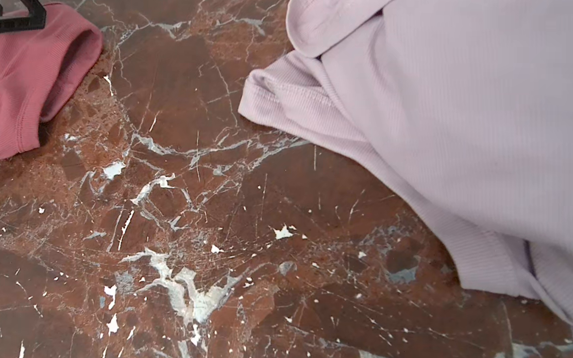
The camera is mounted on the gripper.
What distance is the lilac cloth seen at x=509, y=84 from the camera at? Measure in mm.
Close to 189 mm.
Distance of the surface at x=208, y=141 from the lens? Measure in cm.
The camera is 27.6 cm from the surface at x=208, y=141.
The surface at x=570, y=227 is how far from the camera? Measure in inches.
I'd say 7.3 in.
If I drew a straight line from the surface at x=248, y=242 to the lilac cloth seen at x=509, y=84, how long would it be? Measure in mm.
Roughly 160 mm.
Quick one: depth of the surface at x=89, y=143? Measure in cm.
28.5 cm from the camera.
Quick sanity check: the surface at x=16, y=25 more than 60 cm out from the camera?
no
